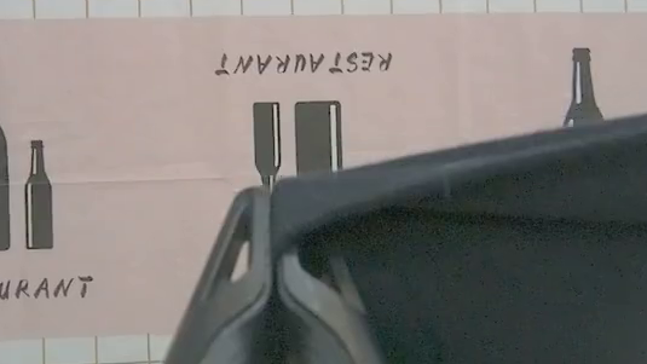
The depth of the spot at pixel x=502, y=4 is 526 millimetres.
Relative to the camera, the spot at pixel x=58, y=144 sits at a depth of 460 millimetres.
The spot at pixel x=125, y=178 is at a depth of 470 millimetres.
